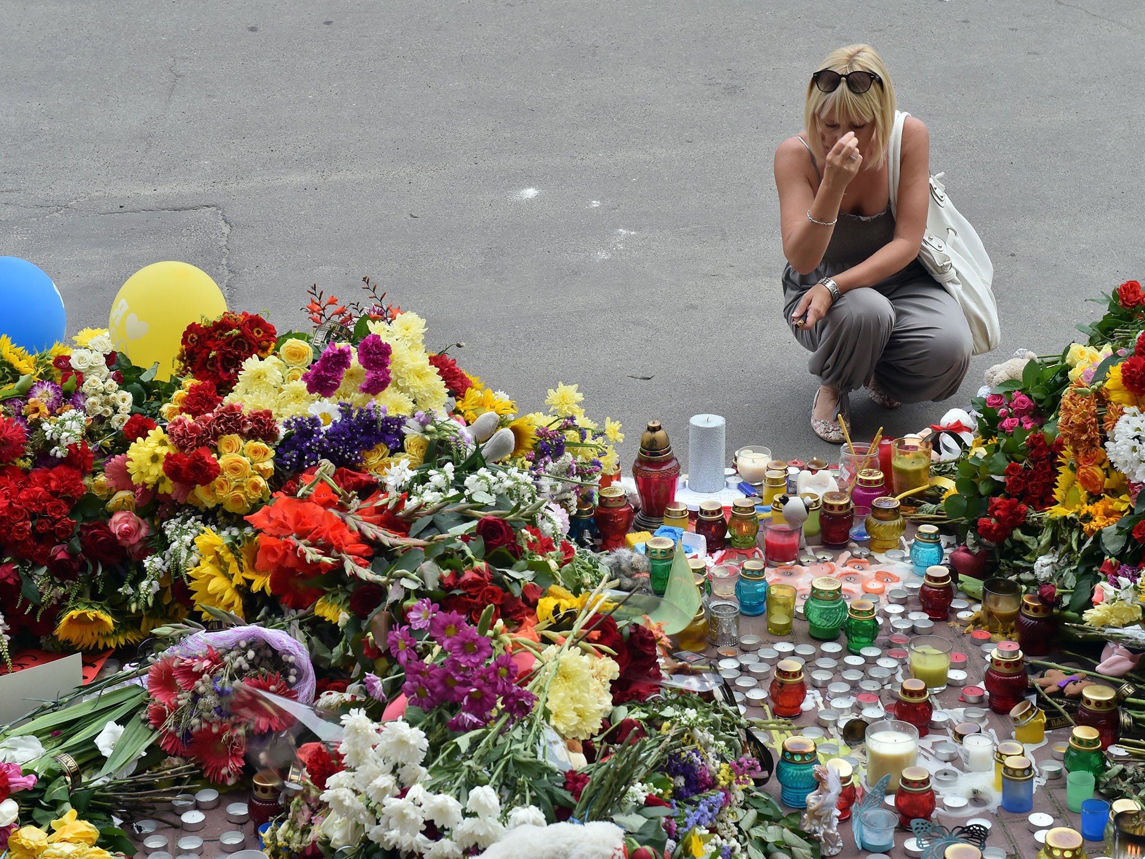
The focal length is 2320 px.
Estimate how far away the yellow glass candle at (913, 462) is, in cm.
674.2
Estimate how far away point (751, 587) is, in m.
5.844
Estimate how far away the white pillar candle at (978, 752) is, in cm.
458.6
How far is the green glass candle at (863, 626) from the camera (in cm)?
546.9
